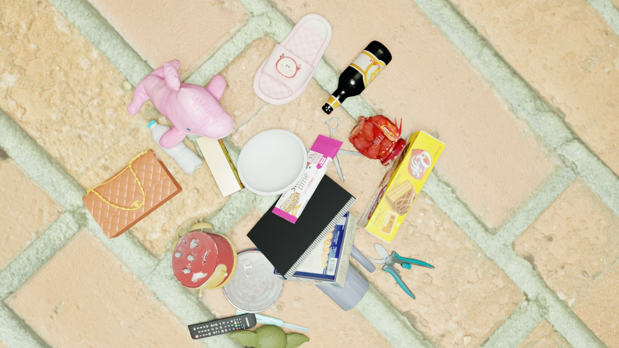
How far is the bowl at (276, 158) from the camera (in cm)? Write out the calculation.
Opposite edges: (237, 162), (306, 162)
Physical span across the view: about 14.5 cm
Span in the image = 306 - 237 = 69 px
Focal length: about 440 px
Distance from the camera = focal length * physical span / span in the image = 440 * 14.5 / 69 = 92.5 cm
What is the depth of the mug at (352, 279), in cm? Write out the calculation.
Opposite edges: (366, 257), (330, 298)
Physical span across the view: about 11.5 cm
Span in the image = sqrt((366 - 330)^2 + (298 - 257)^2) = 55 px
Distance from the camera = focal length * physical span / span in the image = 440 * 11.5 / 55 = 92.0 cm
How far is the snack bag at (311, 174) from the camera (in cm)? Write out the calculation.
Opposite edges: (331, 138), (282, 218)
Physical span across the view: about 19.3 cm
Span in the image = sqrt((331 - 282)^2 + (218 - 138)^2) = 94 px
Distance from the camera = focal length * physical span / span in the image = 440 * 19.3 / 94 = 90.3 cm
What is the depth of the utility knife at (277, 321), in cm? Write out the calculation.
Opposite edges: (235, 313), (309, 330)
Physical span across the view: about 16.3 cm
Span in the image = sqrt((309 - 235)^2 + (330 - 313)^2) = 76 px
Distance from the camera = focal length * physical span / span in the image = 440 * 16.3 / 76 = 94.4 cm
